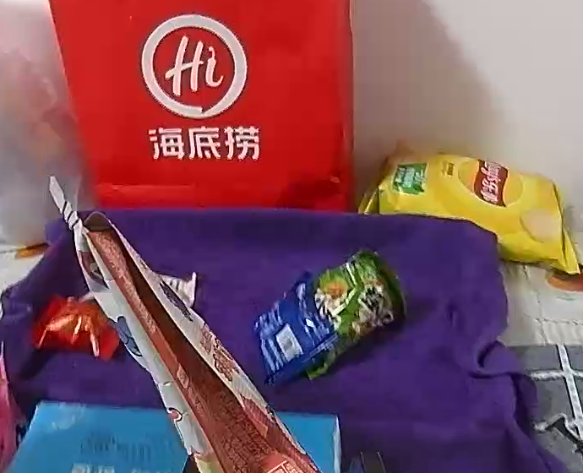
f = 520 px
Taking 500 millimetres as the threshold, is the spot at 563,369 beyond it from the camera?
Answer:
No
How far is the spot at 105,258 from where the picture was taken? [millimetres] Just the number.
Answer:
96
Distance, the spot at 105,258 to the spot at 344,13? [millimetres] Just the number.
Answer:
311
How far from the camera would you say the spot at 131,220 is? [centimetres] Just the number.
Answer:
43.3
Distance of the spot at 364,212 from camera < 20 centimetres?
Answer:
No
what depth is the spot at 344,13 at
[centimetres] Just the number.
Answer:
35.0
